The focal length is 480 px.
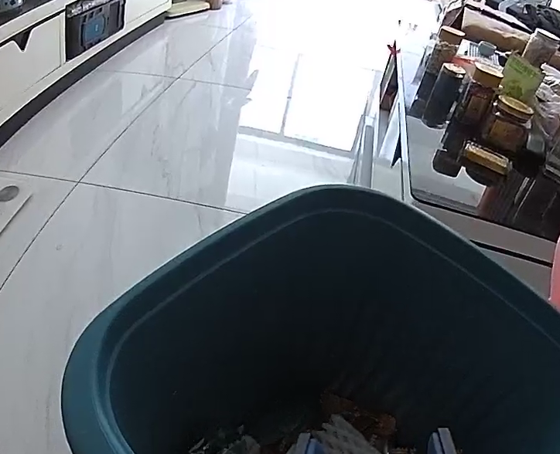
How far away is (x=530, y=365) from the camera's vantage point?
203mm

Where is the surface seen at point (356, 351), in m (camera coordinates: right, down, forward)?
(0.044, 0.072, 0.266)

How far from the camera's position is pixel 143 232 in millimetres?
1130

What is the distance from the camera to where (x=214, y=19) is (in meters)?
2.587

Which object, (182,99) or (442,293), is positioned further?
(182,99)

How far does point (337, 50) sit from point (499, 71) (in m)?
1.615

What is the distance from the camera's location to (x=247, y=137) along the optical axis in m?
1.570

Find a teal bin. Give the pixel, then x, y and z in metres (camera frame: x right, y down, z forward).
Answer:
(113, 357), at (-0.061, 0.043, 0.157)

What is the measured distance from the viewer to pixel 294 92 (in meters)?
1.918

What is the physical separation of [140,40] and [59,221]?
1415 millimetres

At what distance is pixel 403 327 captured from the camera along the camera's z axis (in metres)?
0.247

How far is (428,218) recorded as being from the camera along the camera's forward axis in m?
0.226

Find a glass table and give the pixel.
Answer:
[446, 188]

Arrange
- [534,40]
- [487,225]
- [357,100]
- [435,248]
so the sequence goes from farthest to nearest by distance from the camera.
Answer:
1. [357,100]
2. [534,40]
3. [487,225]
4. [435,248]

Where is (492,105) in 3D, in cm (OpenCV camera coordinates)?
(44.0, -28.1, 93.7)

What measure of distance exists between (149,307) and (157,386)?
0.149ft

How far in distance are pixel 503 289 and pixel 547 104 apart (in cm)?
90.4

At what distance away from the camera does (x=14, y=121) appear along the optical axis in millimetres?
1418

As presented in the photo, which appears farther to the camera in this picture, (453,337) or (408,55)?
(408,55)
